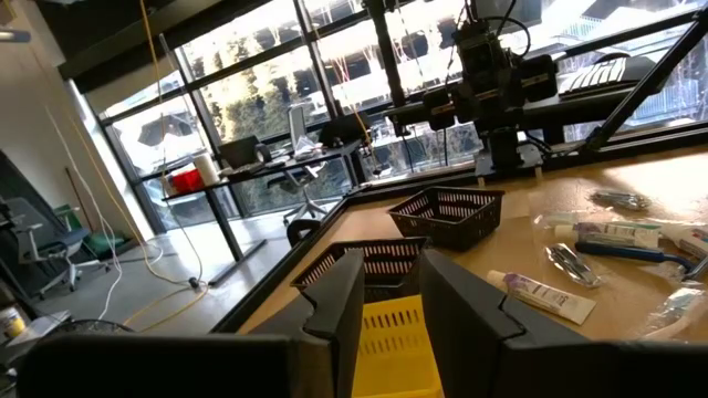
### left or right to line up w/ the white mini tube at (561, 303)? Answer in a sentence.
The white mini tube at (561, 303) is positioned to the gripper's right.

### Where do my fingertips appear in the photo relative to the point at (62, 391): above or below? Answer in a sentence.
In the photo, the fingertips are above the point at (62, 391).

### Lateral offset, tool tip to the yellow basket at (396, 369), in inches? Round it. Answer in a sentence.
The sideways correction needed to align the end effector with the yellow basket at (396, 369) is 1 in right.

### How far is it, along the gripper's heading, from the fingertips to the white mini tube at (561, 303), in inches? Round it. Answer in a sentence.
In the gripper's forward direction, the gap from the tips to the white mini tube at (561, 303) measures 8 in.

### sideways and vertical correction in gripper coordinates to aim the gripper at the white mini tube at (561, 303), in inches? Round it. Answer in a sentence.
Aligning the claw with the white mini tube at (561, 303) in the gripper frame takes 7 in right and 6 in down.

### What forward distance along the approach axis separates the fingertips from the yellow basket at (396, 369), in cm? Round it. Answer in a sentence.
Along the gripper's pointing direction, the yellow basket at (396, 369) lies ahead of the fingertips by 16 cm.

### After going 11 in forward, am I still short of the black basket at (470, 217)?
yes

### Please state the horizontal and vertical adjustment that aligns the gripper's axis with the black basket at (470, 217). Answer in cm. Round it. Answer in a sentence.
Aligning the claw with the black basket at (470, 217) in the tool frame takes 15 cm right and 13 cm down.

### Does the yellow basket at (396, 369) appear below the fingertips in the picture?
Yes.

